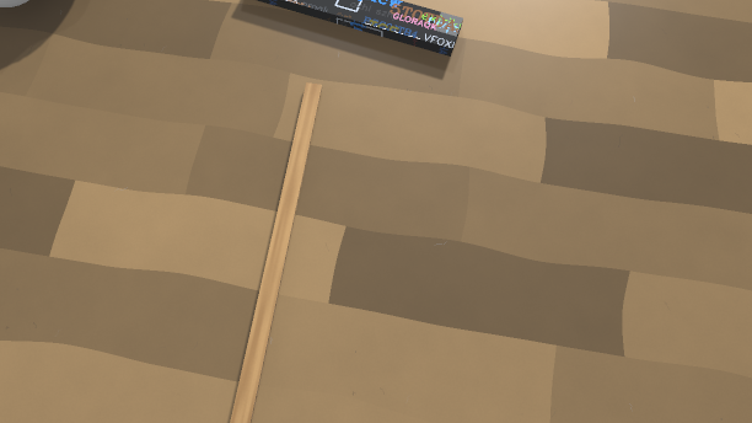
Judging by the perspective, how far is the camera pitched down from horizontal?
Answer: 66 degrees.
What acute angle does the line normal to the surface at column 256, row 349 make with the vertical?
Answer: 0 degrees.
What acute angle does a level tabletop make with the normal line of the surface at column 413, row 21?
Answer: 90 degrees.
